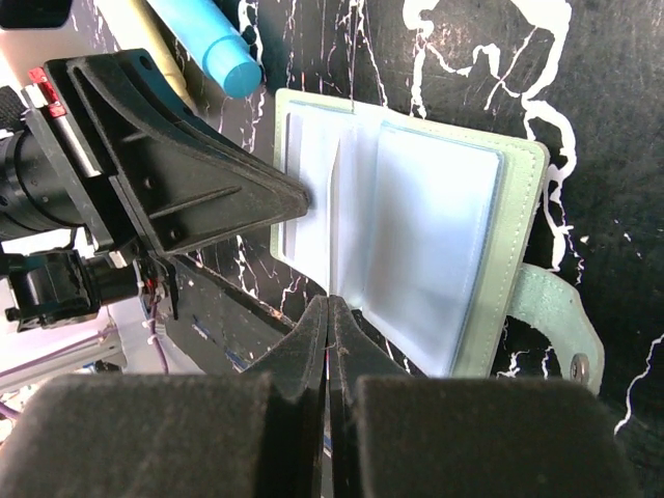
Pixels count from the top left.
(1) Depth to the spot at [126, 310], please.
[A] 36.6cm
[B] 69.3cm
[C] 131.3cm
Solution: B
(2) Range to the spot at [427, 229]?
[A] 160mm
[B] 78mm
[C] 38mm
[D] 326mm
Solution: A
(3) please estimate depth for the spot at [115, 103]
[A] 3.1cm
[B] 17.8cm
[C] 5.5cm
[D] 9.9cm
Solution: B
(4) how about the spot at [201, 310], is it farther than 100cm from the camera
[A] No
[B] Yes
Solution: A
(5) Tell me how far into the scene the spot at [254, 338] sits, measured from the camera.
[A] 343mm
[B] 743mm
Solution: A
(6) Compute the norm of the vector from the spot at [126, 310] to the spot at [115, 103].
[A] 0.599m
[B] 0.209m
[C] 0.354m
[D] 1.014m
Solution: A
